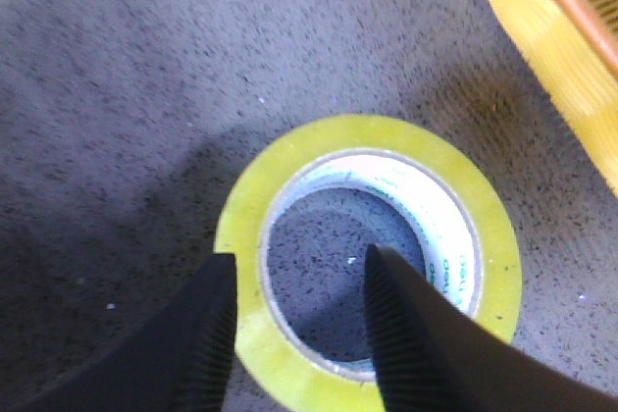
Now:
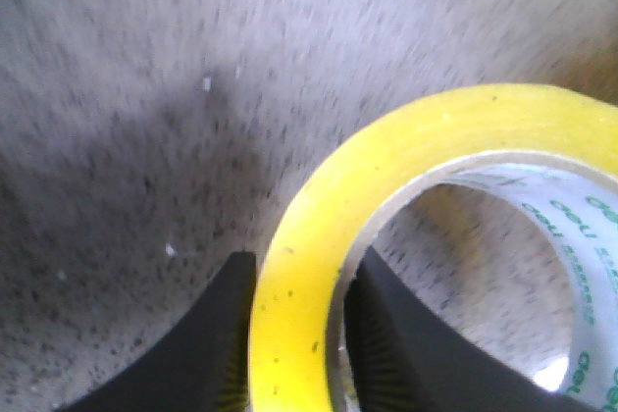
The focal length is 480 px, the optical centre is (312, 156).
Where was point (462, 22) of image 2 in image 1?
[384, 55]
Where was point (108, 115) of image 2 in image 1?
[112, 155]
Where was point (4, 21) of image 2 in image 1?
[24, 93]
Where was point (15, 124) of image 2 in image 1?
[38, 170]
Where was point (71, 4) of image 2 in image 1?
[76, 75]
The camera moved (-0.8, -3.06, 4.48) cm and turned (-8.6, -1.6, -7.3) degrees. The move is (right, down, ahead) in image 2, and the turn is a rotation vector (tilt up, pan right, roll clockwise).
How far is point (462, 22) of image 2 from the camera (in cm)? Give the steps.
In image 1: (384, 55)
Lens distortion: small
Without the rotation = (384, 55) rotated by (8.6, 1.6, 7.3) degrees = (419, -12)
Shift in x = 419 − 462 = -43 px
Pixels from centre = 419 − 312 = 107 px
Depth = (focal length × move right − pixels from centre × move ahead) / shift = (480 × (-0.8) − 107 × 4.48) / (-43) = (-384 − 479.36) / (-43) = -863.36 / (-43) = 20.1 cm
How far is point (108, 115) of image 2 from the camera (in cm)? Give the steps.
In image 1: (112, 155)
Lens distortion: small
Without the rotation = (112, 155) rotated by (8.6, 1.6, 7.3) degrees = (131, 58)
Shift in y = 58 − 115 = -57 px
Pixels from centre = 58 − 156 = -98 px
Depth = (focal length × move down − pixels from centre × move ahead) / shift = (480 × (-3.06) − (-98) × 4.48) / (-57) = (-1468.8 − (-439.04)) / (-57) = -1029.76 / (-57) = 18.1 cm
